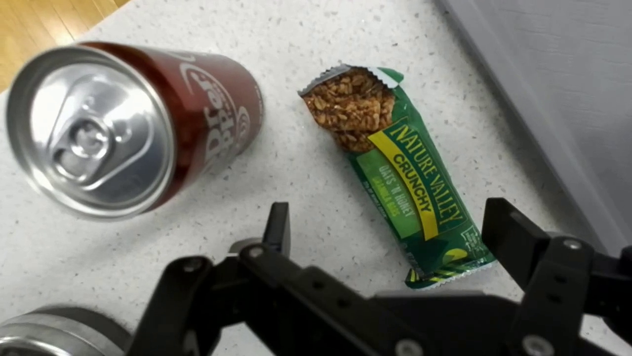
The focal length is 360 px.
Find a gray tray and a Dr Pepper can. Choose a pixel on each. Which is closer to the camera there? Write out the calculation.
Gray tray: at (551, 45), depth ≈ 18.0 cm
Dr Pepper can: at (132, 117), depth ≈ 10.7 cm
Depths: 10.7 < 18.0
Closer to the camera: Dr Pepper can
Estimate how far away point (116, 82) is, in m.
0.105
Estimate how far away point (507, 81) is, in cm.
17.2
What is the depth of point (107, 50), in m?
0.103
